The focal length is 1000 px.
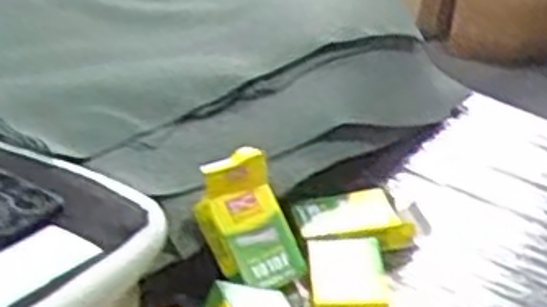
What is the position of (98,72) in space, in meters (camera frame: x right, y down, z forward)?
(-0.217, -0.101, 1.247)

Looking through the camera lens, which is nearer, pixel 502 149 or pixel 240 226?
pixel 240 226

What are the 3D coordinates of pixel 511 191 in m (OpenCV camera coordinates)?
(0.297, 0.048, 1.250)

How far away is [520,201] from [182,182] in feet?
1.39

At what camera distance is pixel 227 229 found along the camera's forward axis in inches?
40.96

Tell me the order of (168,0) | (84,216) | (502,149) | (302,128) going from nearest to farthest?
(84,216) → (302,128) → (502,149) → (168,0)

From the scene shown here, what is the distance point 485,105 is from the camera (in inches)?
58.14

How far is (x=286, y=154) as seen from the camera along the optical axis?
1.18 m

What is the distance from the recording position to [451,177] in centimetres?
128.9

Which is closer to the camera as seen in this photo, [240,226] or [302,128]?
[240,226]

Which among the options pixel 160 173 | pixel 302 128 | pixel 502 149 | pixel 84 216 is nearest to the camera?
pixel 84 216

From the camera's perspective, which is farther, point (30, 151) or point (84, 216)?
point (30, 151)

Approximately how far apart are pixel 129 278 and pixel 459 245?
1.271 feet

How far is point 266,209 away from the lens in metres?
1.07

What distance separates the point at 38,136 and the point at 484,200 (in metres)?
0.54

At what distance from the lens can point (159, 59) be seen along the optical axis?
1.31 meters

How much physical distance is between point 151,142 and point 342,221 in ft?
0.78

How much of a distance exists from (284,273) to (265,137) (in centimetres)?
19.5

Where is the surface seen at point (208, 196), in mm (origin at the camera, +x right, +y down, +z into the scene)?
(-68, 45, 1041)

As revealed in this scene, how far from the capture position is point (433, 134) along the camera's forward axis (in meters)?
1.38

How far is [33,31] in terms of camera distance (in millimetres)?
1425

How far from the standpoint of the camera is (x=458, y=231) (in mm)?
1148

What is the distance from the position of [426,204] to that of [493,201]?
0.312 feet
